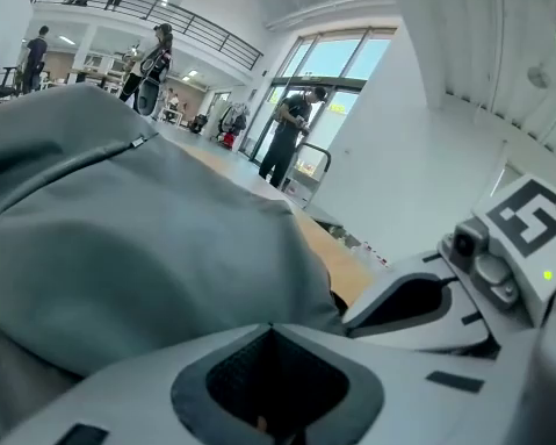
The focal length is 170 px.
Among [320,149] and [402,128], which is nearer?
[320,149]

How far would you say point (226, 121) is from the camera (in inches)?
199.80

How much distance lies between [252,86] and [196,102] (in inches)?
105.17

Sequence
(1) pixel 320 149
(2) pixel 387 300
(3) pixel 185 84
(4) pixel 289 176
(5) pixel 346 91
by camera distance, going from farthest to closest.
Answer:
(3) pixel 185 84, (5) pixel 346 91, (4) pixel 289 176, (1) pixel 320 149, (2) pixel 387 300

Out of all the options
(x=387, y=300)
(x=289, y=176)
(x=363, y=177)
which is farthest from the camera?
(x=363, y=177)

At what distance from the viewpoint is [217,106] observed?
210.63 inches

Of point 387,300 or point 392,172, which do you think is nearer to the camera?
point 387,300

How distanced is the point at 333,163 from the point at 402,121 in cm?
126.5

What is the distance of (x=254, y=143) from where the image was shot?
4964 mm

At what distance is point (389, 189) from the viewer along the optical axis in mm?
2255

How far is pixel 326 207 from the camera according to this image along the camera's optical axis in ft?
9.58

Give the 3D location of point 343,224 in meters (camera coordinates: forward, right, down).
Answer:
(2.691, 1.028, 0.030)

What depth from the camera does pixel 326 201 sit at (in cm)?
293.2

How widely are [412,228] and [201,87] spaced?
817.2 centimetres

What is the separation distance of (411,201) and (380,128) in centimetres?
123.7

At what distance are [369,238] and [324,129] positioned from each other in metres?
2.45

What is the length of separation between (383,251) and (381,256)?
73 mm

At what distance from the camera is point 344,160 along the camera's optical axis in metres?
2.77

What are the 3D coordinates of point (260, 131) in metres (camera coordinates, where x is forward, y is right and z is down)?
(4.847, -0.487, -2.669)

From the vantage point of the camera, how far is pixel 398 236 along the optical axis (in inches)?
83.40

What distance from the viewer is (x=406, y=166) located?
2104 millimetres

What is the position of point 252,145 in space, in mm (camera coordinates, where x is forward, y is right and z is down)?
(5022, -746, -2312)

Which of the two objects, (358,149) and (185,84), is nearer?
(358,149)
